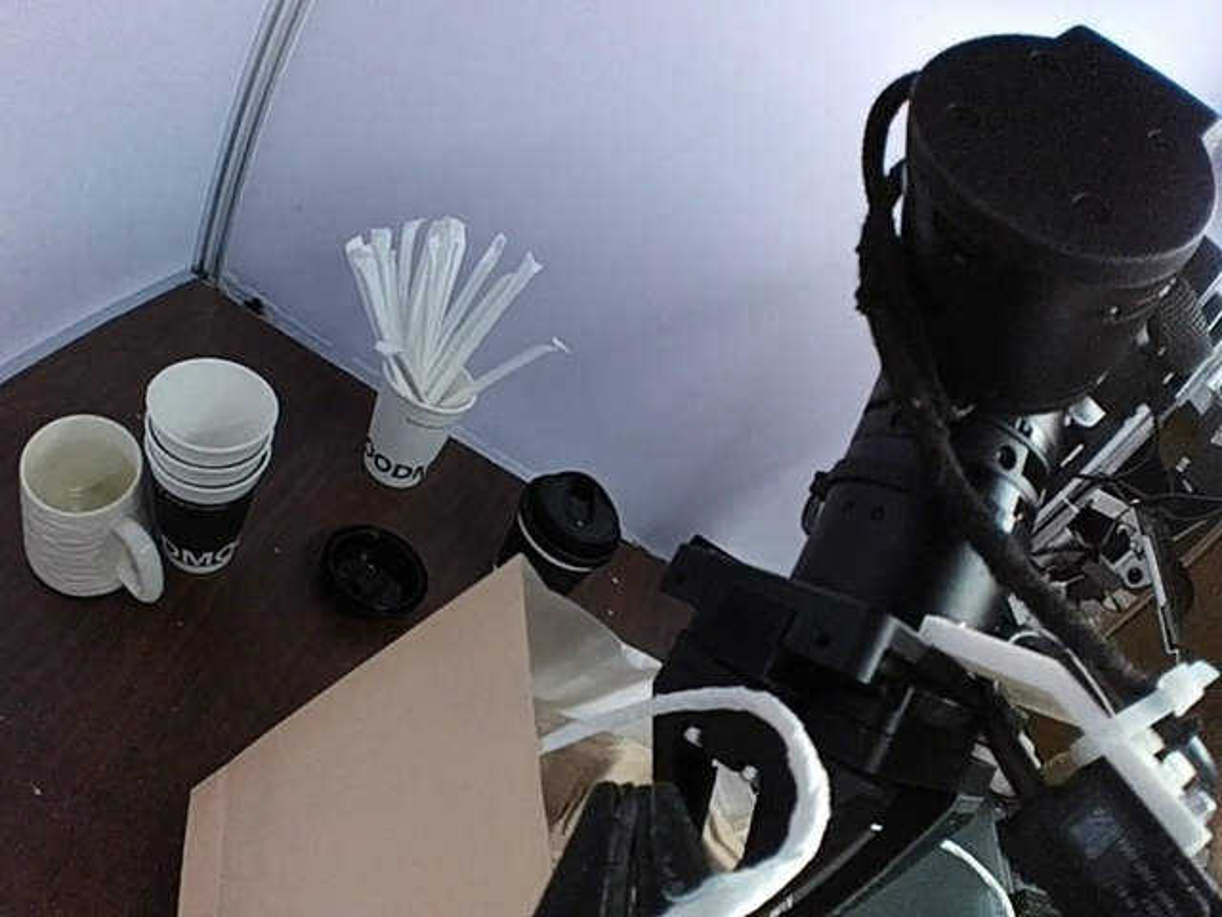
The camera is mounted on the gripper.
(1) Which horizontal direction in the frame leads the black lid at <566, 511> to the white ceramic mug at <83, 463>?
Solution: Left.
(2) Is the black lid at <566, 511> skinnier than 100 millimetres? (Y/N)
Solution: Y.
